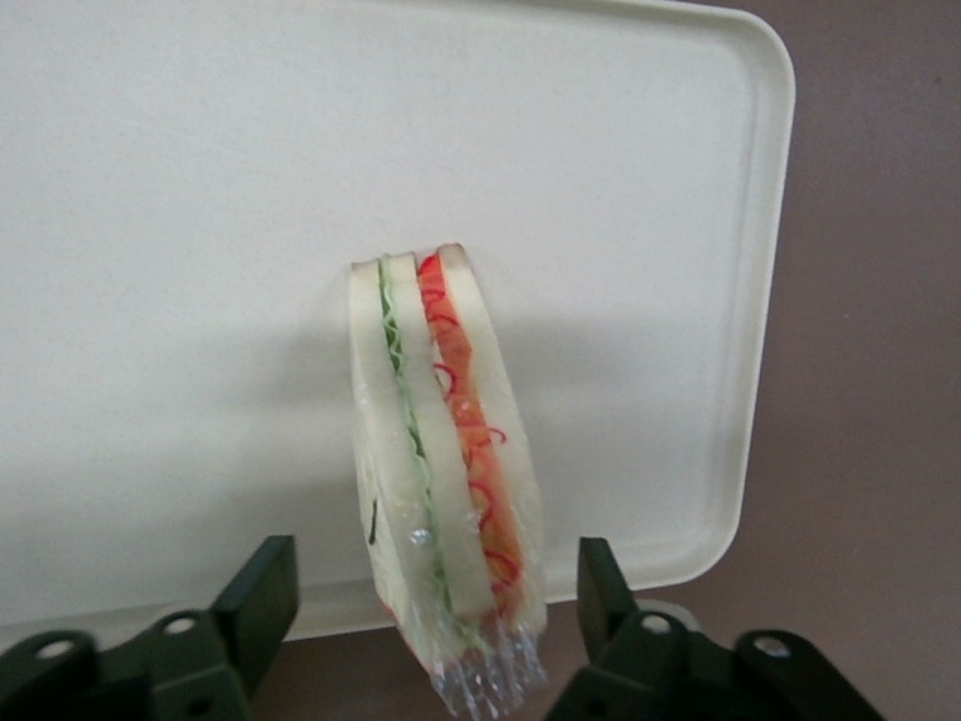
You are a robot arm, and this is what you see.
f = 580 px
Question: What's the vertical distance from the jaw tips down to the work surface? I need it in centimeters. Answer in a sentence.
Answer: The drop is 9.6 centimeters.

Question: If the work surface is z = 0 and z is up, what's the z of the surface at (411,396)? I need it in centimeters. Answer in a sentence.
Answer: It's 5.9 centimeters up.

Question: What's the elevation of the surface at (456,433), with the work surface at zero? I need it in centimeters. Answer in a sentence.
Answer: Its height is 7.1 centimeters.

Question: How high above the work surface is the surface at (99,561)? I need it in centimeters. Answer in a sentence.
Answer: Its height is 0.0 centimeters.

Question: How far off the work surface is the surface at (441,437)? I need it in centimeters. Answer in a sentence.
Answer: Its height is 7.1 centimeters.

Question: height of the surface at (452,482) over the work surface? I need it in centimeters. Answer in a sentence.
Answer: It's 8.1 centimeters up.

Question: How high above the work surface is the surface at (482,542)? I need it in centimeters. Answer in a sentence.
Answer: It's 9.2 centimeters up.

